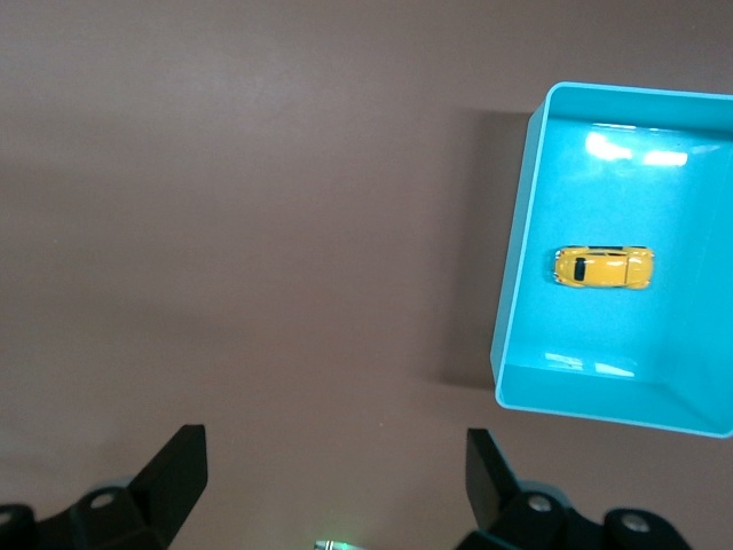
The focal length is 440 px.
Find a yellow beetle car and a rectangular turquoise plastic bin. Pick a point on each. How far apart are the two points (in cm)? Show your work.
Yellow beetle car: at (581, 266), depth: about 48.6 cm
Rectangular turquoise plastic bin: at (627, 166), depth: about 49.2 cm
Difference across the image: about 12.5 cm
Depth difference = 49.2 - 48.6 = 0.6 cm
Distance = sqrt(difference across the image^2 + depth difference^2) = sqrt(12.5^2 + 0.6^2) = 12.5 cm
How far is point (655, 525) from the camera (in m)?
0.094
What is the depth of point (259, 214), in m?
0.548
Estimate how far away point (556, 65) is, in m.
0.482
